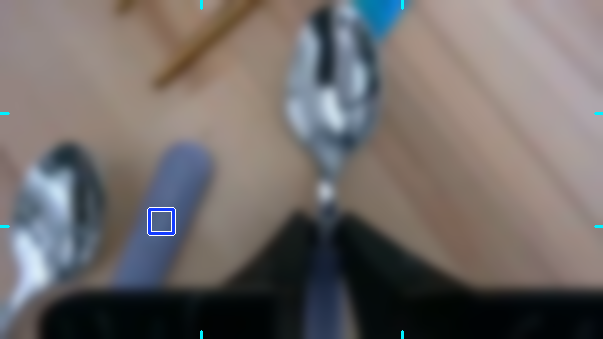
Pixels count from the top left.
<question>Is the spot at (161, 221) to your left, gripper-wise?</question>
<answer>Yes</answer>
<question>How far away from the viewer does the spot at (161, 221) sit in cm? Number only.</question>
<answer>10.4</answer>
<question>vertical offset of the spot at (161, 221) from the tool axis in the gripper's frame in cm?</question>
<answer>up: 0.3</answer>
